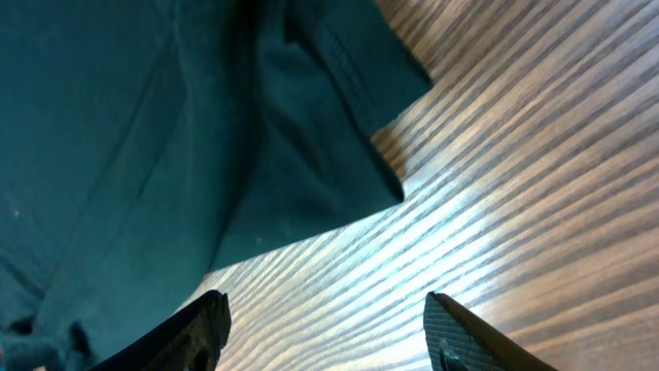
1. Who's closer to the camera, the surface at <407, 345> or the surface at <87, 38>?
surface at <87, 38>
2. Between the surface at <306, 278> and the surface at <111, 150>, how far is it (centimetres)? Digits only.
12.5
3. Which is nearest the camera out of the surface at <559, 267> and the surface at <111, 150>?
surface at <559, 267>
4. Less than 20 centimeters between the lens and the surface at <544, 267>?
Yes.
